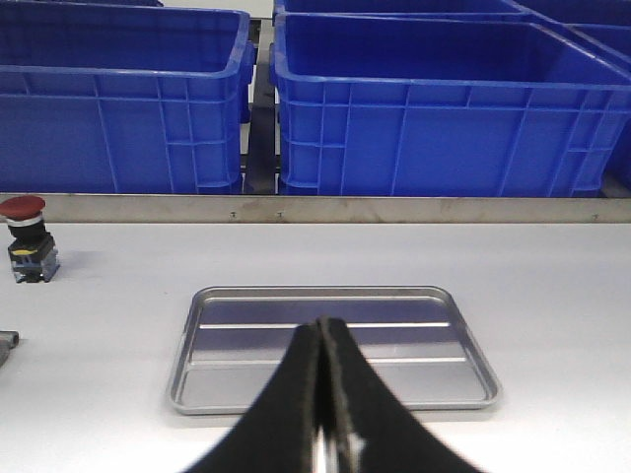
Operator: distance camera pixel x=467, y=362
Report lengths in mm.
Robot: 385 millimetres
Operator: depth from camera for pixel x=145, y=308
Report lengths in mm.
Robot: 436 millimetres
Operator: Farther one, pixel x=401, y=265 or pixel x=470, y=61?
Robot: Pixel x=470, y=61
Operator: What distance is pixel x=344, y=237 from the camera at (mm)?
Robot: 568 millimetres
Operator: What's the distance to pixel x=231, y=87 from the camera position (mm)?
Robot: 526 millimetres
